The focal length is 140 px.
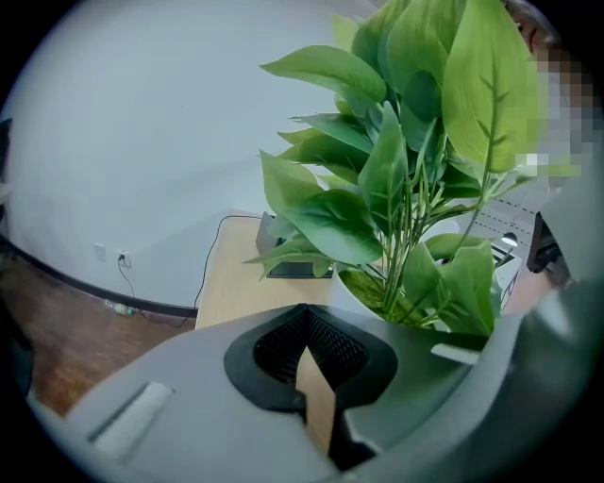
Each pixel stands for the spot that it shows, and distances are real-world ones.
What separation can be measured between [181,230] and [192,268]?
0.21m

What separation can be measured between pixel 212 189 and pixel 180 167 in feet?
0.56

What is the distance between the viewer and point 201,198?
0.53 metres

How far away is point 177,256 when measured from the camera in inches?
22.33

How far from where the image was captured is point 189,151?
43.5 centimetres

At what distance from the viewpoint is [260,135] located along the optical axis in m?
0.53

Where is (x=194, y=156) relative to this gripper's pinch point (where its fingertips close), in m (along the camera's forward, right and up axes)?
(0.343, -0.454, 0.392)

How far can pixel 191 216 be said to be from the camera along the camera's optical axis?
1.767 feet

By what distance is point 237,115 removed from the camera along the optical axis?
0.45m

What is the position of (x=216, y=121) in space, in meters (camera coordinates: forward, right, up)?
(0.430, -0.356, 0.481)

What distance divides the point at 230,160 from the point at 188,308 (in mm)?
855

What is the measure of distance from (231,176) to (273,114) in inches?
13.25

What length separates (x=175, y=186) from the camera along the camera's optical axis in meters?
0.46

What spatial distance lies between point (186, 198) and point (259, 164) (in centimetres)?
35.4

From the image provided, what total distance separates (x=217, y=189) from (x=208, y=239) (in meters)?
0.24

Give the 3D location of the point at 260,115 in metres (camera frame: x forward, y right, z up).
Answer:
(0.490, -0.184, 0.533)

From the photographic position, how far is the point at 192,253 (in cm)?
59.5

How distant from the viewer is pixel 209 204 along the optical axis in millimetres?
557

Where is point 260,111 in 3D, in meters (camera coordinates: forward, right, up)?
(0.483, -0.184, 0.550)
